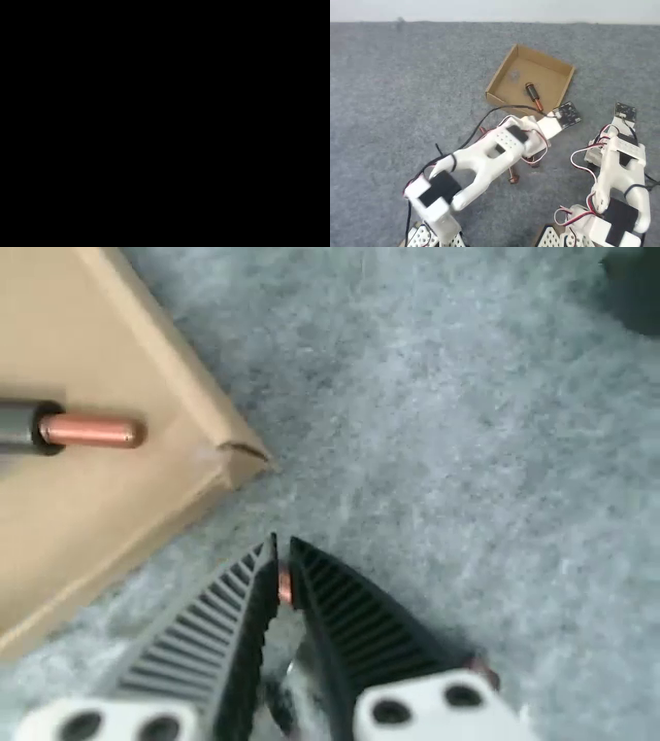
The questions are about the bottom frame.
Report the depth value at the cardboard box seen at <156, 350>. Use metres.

0.109 metres.

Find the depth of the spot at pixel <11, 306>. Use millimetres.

152 millimetres.

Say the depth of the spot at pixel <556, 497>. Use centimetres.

12.9 centimetres.

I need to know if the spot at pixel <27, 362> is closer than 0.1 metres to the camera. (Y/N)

N.

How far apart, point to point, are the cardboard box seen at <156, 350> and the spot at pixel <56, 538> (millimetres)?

78 millimetres.

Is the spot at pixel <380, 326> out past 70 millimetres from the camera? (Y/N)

Y.

